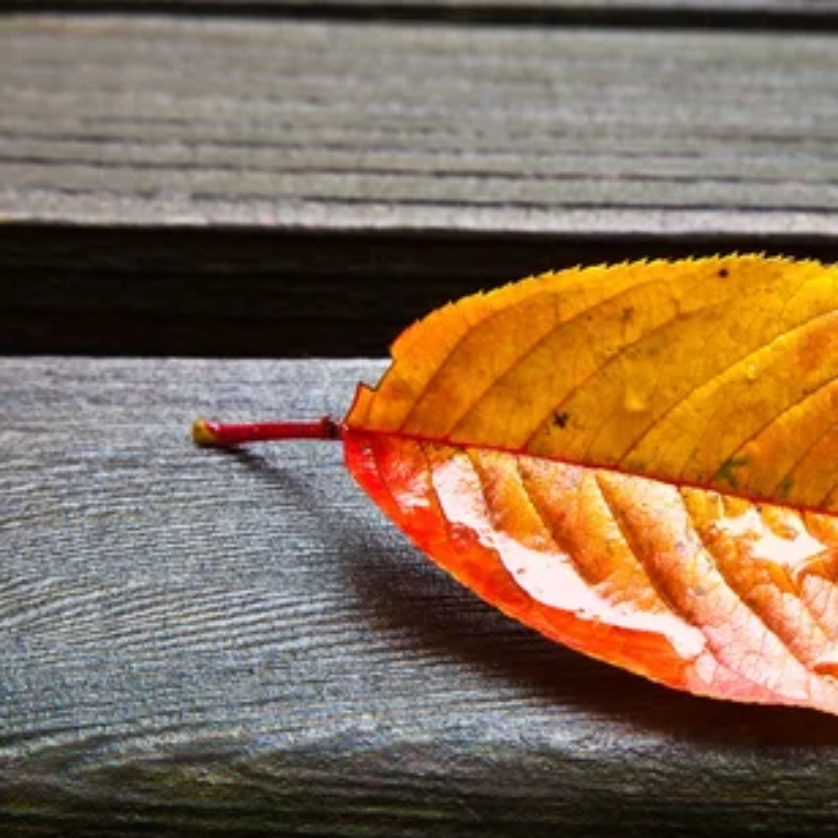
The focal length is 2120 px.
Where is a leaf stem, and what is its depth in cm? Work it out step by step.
Location: (262, 431)
Edges: (191, 433), (341, 428)
Size in the image = √((341 − 191)² + (433 − 428)²) = 150 px
True size ≈ 1.4 cm
Distance = focal length × true size / size in the image = 2120 × 1.4 / 150 = 19.8 cm
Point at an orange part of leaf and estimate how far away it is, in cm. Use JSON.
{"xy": [776, 493], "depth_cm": 17.7}
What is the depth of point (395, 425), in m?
0.182
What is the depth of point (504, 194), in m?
0.237
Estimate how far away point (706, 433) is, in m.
0.178
